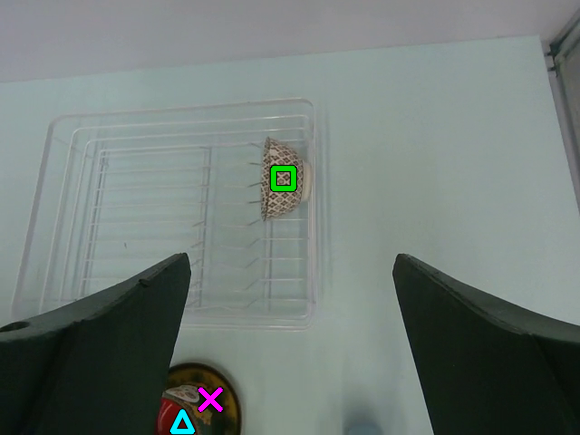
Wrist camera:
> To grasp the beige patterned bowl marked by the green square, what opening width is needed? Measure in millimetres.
68
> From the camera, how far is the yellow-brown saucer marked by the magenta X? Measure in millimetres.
464
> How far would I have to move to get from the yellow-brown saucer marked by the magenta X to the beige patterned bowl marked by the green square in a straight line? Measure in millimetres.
306
